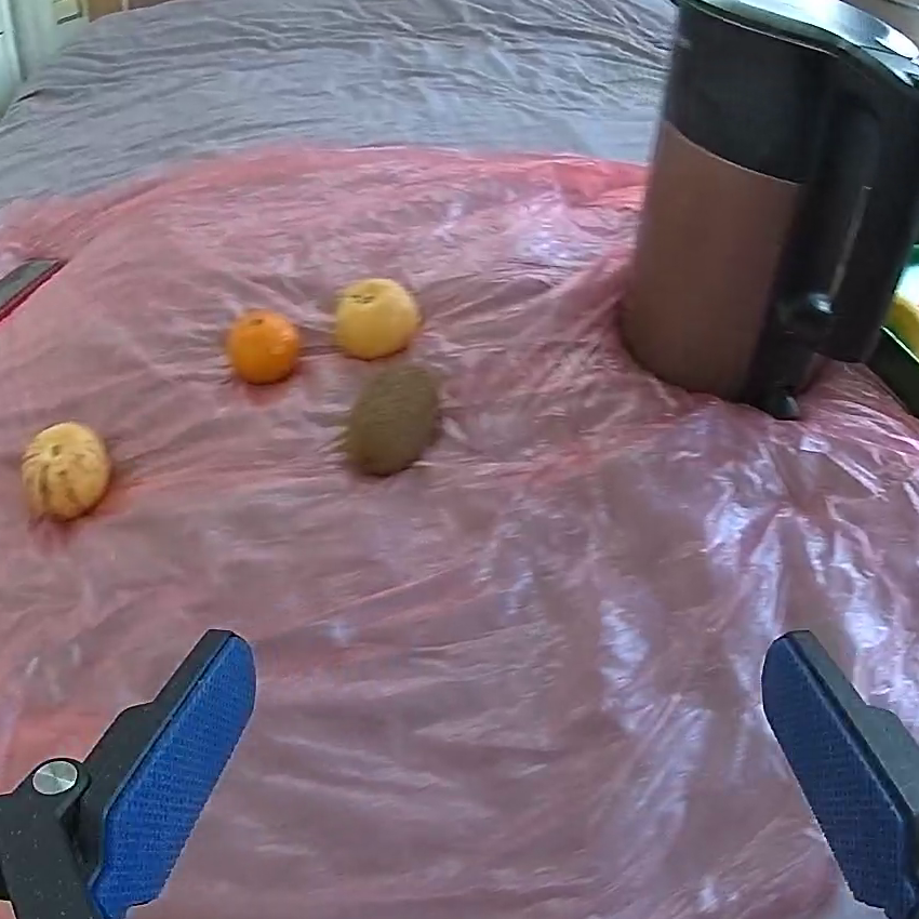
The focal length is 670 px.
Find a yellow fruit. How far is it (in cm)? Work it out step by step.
Position in the image: (375, 310)
Opposite edges: (335, 318), (420, 318)
Apparent span = 420 - 335 = 85 px
Physical span ≈ 5.1 cm
Distance = focal length * physical span / apparent span = 670 * 5.1 / 85 = 40.2 cm
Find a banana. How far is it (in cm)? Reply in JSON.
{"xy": [909, 320], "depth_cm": 40.4}
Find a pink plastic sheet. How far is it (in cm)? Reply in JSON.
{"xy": [507, 809], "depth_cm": 21.0}
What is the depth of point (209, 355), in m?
0.386
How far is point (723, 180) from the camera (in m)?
0.299
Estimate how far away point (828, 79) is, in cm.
23.4
